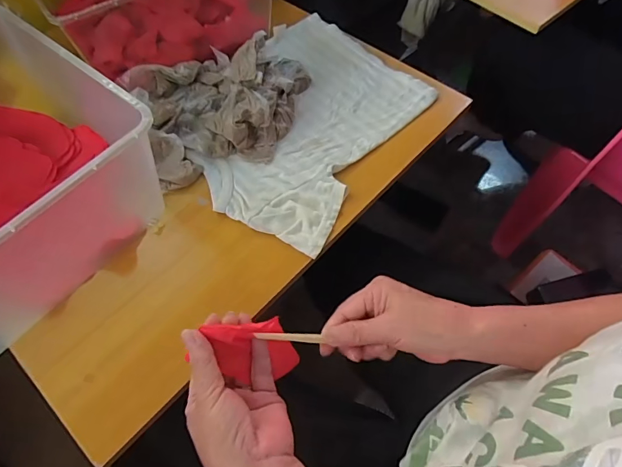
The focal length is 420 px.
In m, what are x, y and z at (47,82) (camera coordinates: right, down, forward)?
(-0.317, -0.181, 0.504)

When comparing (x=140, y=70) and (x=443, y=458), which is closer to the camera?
(x=443, y=458)

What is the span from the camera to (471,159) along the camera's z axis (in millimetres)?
1135

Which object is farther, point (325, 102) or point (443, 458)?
point (325, 102)

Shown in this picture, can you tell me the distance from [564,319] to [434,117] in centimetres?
31.3

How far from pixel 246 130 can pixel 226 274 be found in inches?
7.29

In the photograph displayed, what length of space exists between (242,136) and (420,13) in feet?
1.85

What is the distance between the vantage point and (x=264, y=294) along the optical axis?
44.6 cm

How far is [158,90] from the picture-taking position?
0.58m

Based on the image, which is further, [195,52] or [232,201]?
[195,52]

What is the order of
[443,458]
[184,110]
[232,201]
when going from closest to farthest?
1. [443,458]
2. [232,201]
3. [184,110]

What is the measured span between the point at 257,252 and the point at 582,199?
0.95 meters

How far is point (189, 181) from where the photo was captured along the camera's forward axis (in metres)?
0.50

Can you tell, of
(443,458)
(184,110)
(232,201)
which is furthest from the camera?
(184,110)

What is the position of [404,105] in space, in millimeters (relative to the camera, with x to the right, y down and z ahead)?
(127, -174, 569)

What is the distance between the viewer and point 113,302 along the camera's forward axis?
1.467 feet

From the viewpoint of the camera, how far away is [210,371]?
0.32 meters

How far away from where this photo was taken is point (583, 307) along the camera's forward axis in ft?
1.18

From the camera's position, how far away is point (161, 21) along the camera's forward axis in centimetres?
61.8

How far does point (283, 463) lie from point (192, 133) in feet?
1.32

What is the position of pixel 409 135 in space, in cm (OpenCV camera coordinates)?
(12.8, -12.7, 54.4)

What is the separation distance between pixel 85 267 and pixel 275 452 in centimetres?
30.8

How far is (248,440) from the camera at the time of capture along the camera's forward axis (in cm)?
29.1
